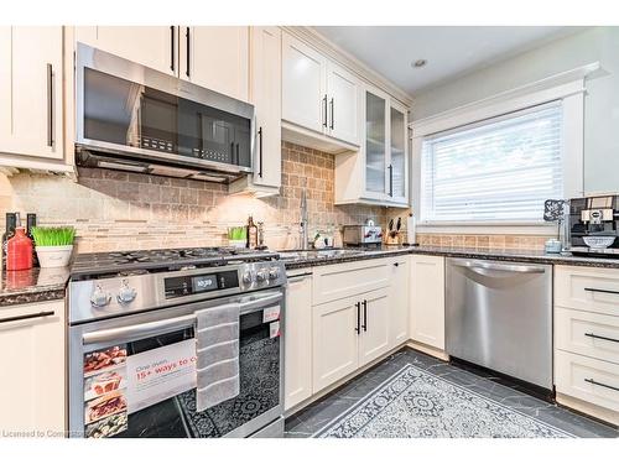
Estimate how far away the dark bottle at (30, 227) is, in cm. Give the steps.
Edge pixels: (31, 212), (33, 266)
True span ≈ 25.3 cm
Span in the image = sqrt((33 - 31)^2 + (266 - 212)^2) = 54 px
Focal length ≈ 280 px
Distance = focal length * true span / span in the image = 280 * 25.3 / 54 = 131.2 cm
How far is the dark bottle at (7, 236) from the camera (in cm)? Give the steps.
Edge pixels: (13, 212), (5, 269)
True span ≈ 25.7 cm
Span in the image = sqrt((13 - 5)^2 + (269 - 212)^2) = 58 px
Distance = focal length * true span / span in the image = 280 * 25.7 / 58 = 124.1 cm
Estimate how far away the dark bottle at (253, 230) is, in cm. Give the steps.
Edge pixels: (252, 216), (251, 249)
True span ≈ 23.6 cm
Span in the image = sqrt((252 - 251)^2 + (249 - 216)^2) = 33 px
Distance = focal length * true span / span in the image = 280 * 23.6 / 33 = 200.2 cm
